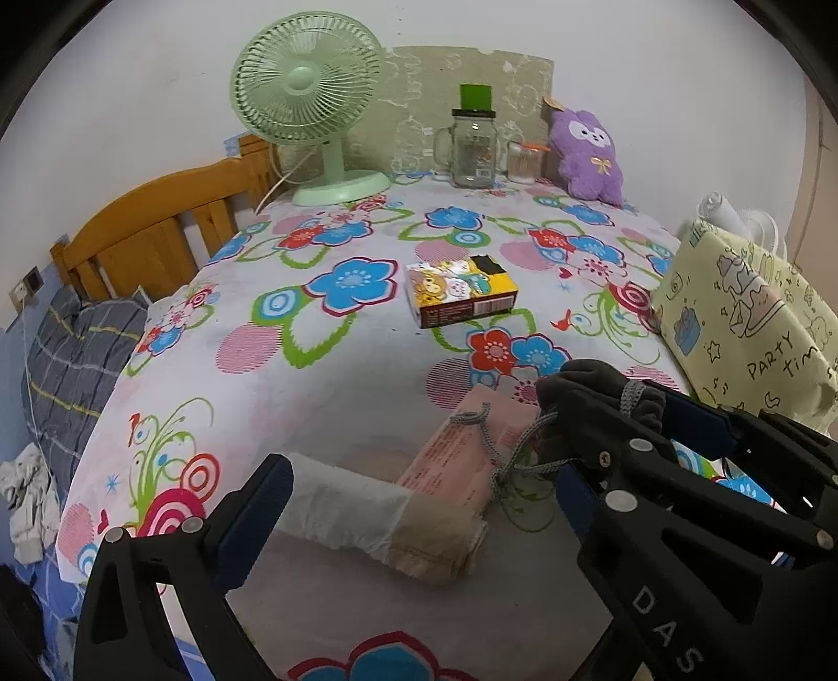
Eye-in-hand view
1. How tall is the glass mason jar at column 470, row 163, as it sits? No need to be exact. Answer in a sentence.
It stands 13 cm high.
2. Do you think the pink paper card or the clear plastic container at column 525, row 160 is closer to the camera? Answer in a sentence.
It looks like the pink paper card is nearer.
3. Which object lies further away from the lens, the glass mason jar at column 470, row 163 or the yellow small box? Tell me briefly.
The glass mason jar, I'd say.
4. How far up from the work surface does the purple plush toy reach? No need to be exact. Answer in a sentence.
Its top is 15 cm up.
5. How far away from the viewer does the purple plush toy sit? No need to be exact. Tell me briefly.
Depth: 43 cm.
